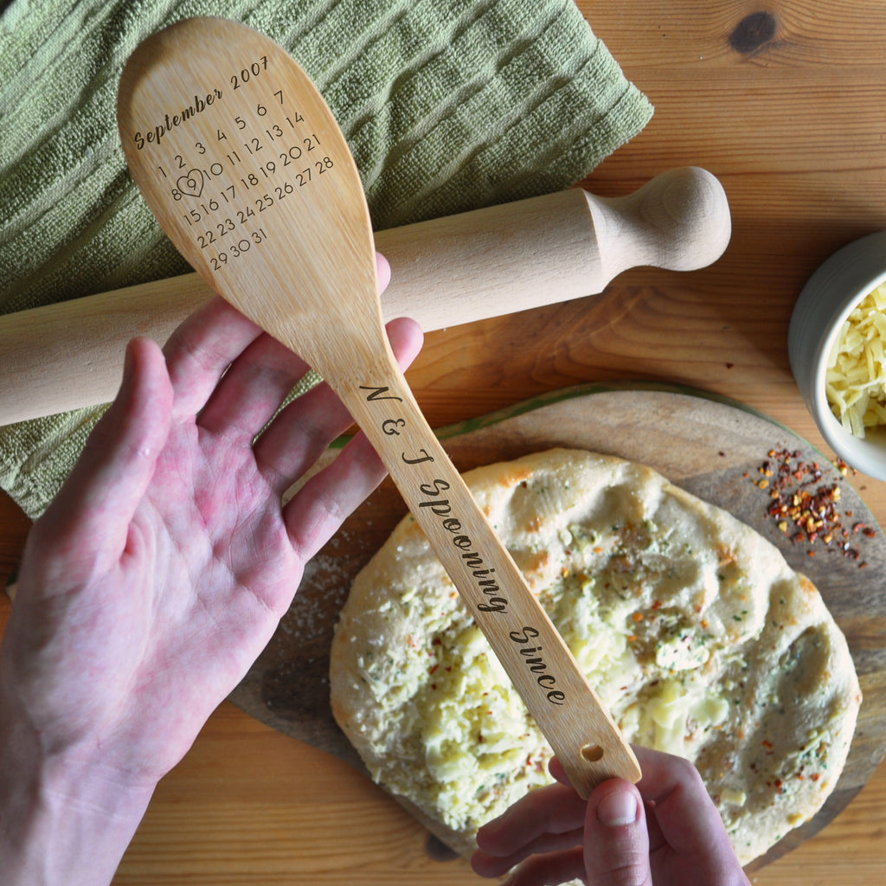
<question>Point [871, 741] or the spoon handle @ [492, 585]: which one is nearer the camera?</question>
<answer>The spoon handle @ [492, 585] sits closer.</answer>
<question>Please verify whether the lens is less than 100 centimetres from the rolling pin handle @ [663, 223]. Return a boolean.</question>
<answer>true</answer>
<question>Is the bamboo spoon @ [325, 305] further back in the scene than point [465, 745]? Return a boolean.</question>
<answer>false</answer>
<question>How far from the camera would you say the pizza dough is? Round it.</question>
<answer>Maybe 53 centimetres.</answer>
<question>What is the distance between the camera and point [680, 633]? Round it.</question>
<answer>Roughly 53 centimetres from the viewpoint.</answer>
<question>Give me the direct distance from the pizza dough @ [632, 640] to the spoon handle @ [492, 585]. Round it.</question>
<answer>Somewhere around 14 centimetres.</answer>
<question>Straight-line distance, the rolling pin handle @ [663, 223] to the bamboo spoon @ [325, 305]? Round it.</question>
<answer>Roughly 14 centimetres in a straight line.</answer>
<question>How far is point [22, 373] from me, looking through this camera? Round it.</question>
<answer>About 46 centimetres.</answer>
